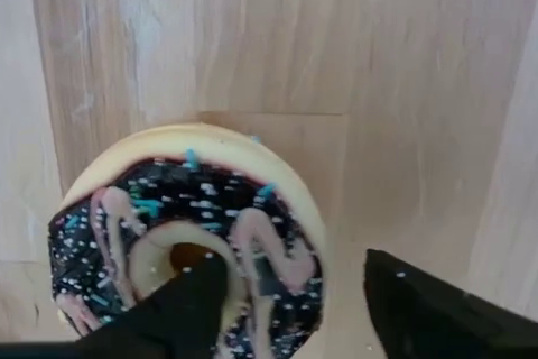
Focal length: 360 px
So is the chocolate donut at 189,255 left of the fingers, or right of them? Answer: left
